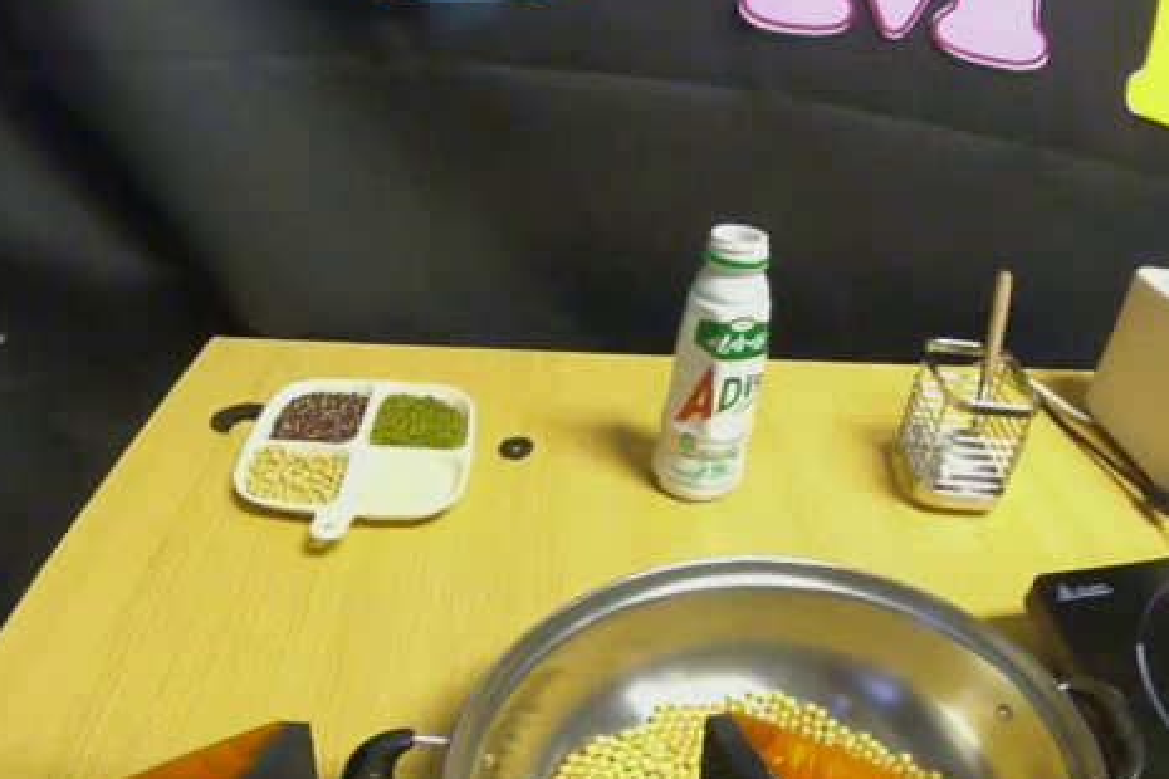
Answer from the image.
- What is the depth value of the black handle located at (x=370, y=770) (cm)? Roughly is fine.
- Approximately 26 centimeters
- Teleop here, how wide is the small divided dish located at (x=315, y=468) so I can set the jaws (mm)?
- Approximately 164 millimeters
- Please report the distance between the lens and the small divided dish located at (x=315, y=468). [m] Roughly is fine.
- Approximately 0.53 meters
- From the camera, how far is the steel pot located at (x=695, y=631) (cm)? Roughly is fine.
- Approximately 37 centimeters
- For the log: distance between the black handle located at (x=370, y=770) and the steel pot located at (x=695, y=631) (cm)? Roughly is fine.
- Approximately 18 centimeters
